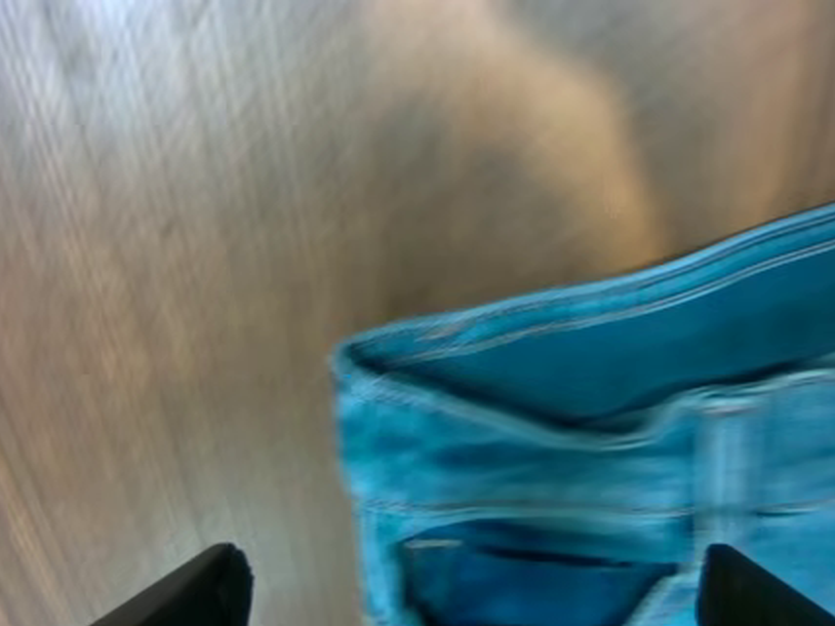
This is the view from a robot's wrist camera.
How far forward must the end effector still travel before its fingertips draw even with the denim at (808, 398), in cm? Approximately 7.1 cm.
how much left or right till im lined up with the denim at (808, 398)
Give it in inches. Maybe 3.4 in right.
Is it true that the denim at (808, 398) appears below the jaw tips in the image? No.
